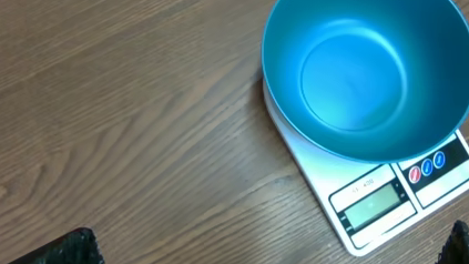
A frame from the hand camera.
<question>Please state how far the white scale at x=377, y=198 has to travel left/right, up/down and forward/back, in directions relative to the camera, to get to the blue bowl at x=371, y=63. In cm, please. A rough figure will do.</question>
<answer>left by 0 cm, then up by 12 cm, then forward by 1 cm</answer>
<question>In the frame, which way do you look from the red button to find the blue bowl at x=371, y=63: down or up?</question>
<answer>up</answer>
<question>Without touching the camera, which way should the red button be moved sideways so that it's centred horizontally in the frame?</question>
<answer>left</answer>
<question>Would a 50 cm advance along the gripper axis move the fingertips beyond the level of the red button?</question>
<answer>yep</answer>
